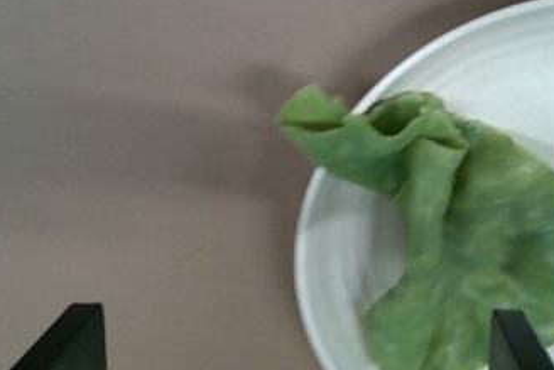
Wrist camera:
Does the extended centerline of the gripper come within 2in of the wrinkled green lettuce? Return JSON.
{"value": false}
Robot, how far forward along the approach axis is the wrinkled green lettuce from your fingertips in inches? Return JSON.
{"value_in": 2.8}
